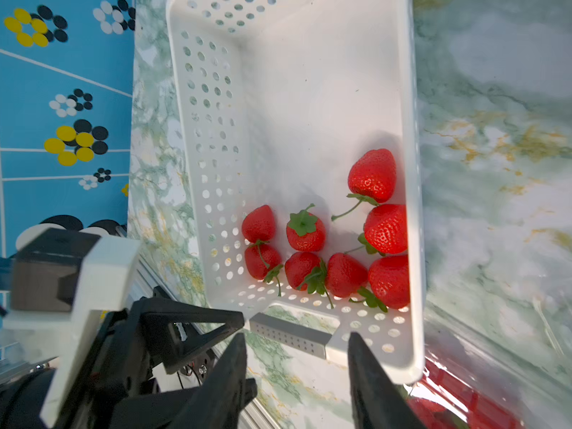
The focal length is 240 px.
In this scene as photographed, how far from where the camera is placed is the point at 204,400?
0.208 feet

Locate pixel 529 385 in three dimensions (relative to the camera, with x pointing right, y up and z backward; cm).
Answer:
(17.6, -11.5, -17.2)

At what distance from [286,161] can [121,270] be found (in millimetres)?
183

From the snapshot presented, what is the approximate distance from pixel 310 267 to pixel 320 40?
0.672 feet

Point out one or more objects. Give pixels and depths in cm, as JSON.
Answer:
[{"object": "white basket", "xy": [305, 93], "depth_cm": 24.1}]

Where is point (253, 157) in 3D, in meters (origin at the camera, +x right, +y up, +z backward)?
(-0.039, 0.065, -0.291)

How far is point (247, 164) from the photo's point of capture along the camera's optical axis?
0.29 metres

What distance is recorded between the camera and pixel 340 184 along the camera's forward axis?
23.3cm

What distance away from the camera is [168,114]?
39.6cm

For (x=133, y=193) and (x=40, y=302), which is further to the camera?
(x=133, y=193)

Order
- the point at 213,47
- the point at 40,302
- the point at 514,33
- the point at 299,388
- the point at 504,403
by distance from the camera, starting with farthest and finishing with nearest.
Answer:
the point at 299,388
the point at 213,47
the point at 504,403
the point at 514,33
the point at 40,302

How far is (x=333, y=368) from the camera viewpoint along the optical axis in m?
0.28

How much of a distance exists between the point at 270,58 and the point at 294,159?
107 mm

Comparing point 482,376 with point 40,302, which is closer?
point 40,302

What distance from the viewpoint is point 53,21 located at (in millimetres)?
399

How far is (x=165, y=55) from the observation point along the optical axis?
1.260 ft

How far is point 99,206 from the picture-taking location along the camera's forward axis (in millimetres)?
559

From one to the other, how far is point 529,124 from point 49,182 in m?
0.71
